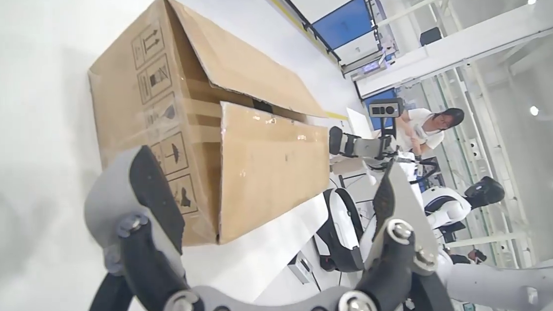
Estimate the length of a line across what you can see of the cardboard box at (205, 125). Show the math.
Physical span: about 28.7 cm
Edges: (115, 41), (292, 208)
Span in the image = sqrt((292 - 115)^2 + (208 - 41)^2) = 243 px
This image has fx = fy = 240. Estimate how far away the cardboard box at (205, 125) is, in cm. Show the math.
Depth = focal length * physical span / span in the image = 240 * 28.7 / 243 = 28.3 cm
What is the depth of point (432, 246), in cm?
8.1
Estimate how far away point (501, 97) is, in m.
4.998
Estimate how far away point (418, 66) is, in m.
5.233
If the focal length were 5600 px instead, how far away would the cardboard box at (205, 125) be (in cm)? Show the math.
Depth = focal length * physical span / span in the image = 5600 * 28.7 / 243 = 661.4 cm
